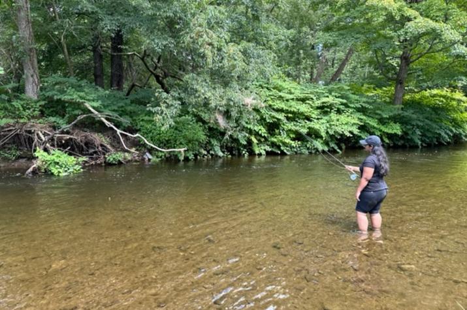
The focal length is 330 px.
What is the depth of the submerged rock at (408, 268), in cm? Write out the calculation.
Opposite edges: (398, 267), (415, 267)
Physical size ≈ 20.7 cm
Size in pixels = 415 − 398 = 17 px
Depth = focal length × physical size / size in pixels = 330 × 20.7 / 17 = 401.8 cm
